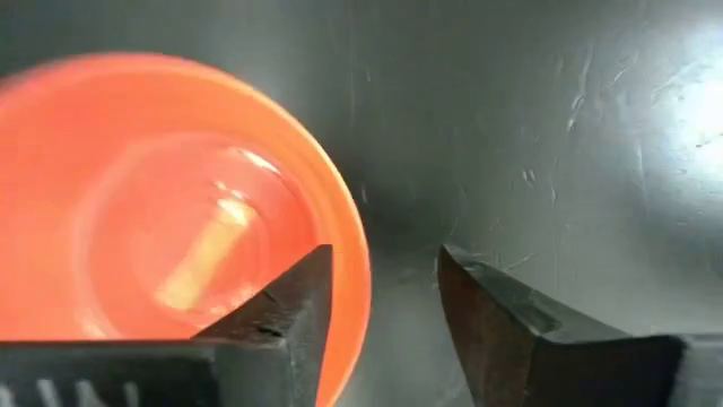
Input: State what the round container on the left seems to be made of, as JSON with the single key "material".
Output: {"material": "plastic"}
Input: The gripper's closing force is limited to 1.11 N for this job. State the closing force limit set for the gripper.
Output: 1.11 N
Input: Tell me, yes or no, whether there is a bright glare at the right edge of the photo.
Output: Yes, there is a bright glare at the right edge.
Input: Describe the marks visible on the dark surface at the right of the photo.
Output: scratches and small scuffs
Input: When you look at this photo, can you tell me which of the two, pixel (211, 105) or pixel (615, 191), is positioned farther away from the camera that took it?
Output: pixel (615, 191)
